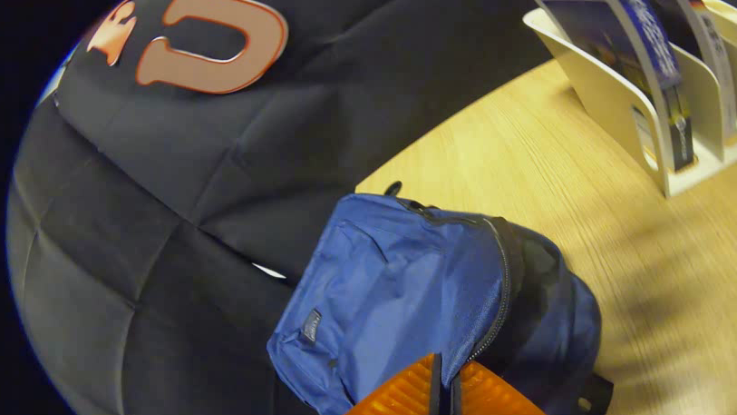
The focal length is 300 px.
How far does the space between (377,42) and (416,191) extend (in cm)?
33.8

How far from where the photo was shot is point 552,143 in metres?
0.35

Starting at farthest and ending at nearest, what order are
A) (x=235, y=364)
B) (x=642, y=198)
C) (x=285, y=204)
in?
(x=285, y=204), (x=235, y=364), (x=642, y=198)

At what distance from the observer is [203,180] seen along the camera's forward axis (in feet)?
2.13

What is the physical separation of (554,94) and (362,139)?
0.42m

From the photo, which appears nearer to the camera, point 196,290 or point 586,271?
point 586,271

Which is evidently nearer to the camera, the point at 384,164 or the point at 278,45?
the point at 278,45

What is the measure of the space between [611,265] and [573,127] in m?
0.26

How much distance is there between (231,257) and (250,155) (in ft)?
1.07

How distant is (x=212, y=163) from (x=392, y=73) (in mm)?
463

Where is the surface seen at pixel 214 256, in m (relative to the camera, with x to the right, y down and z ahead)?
(-0.436, 0.135, 0.716)

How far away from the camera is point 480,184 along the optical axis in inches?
16.60

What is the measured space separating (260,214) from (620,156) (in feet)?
2.57

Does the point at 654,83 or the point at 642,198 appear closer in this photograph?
the point at 654,83

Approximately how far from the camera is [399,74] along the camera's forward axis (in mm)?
523

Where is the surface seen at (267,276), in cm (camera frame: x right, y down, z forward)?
(-30.0, 21.3, 78.7)

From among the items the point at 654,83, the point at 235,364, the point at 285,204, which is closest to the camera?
the point at 654,83

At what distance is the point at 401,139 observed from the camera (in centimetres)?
66.0

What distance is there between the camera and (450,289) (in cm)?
15.7

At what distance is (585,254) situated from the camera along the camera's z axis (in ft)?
0.72

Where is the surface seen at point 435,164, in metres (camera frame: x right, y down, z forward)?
(0.128, -0.096, 0.551)

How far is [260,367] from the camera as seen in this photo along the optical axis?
58.5cm

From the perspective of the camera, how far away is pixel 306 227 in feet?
2.64
